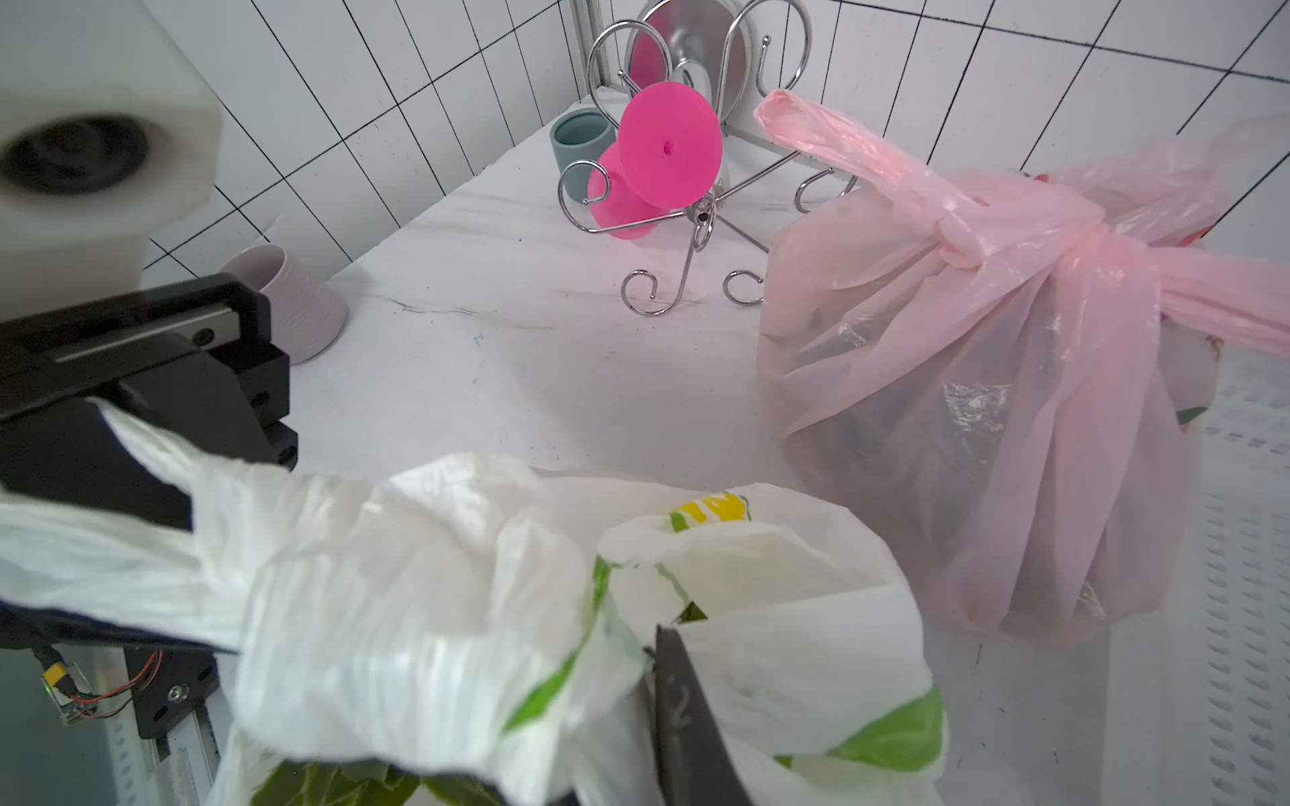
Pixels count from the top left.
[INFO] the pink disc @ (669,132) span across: 7.4 cm
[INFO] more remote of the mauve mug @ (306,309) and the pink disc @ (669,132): the mauve mug
